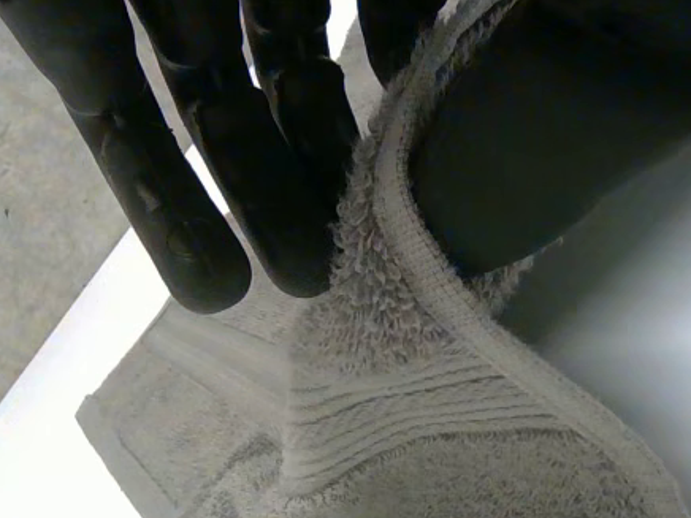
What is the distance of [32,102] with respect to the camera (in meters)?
0.623

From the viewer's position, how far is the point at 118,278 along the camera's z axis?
2.051 feet

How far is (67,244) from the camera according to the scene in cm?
64.9

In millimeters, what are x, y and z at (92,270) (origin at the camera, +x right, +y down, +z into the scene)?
(-264, 13, 663)

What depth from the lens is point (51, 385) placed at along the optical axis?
57.6cm

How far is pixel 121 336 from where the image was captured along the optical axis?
550 mm

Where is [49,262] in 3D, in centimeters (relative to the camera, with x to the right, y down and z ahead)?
(-29.8, 0.4, 64.3)

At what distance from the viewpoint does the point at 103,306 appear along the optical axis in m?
0.607

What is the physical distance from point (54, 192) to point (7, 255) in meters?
0.077

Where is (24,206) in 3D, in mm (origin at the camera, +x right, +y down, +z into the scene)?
(-313, -50, 626)

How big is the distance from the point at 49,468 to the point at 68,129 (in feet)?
1.091

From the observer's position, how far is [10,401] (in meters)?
0.607

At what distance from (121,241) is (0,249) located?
11.1 cm

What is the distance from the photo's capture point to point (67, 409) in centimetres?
53.4

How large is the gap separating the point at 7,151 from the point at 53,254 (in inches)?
4.16

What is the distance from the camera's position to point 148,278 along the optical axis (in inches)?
23.29
